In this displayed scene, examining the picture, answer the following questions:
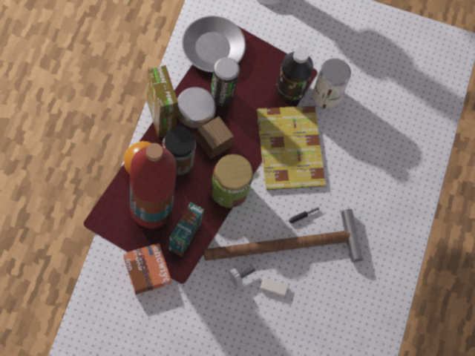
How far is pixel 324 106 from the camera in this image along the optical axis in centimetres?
244.8

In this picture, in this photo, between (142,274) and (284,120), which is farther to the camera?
(284,120)

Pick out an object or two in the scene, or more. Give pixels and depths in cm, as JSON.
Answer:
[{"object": "plug", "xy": [302, 215], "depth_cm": 235.0}, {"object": "box", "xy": [185, 229], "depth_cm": 224.2}]

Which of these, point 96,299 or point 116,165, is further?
point 116,165

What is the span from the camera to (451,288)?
3133 mm

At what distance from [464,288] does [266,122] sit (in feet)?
3.32

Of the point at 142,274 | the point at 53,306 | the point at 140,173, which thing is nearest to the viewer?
the point at 140,173

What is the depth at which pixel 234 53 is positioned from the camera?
248.0cm

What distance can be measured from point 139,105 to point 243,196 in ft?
3.35

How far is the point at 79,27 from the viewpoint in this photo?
10.928 ft

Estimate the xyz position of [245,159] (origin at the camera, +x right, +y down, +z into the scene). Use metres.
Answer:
(0.016, -0.037, 2.277)

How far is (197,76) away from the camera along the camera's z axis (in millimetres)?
2461

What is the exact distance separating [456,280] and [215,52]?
3.602 feet

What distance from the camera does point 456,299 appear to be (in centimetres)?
312.3

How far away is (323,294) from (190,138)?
0.42 metres

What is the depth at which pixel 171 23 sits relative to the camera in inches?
132.41

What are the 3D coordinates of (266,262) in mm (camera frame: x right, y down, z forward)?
(61, 175, 2319)

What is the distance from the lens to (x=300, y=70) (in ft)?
7.67
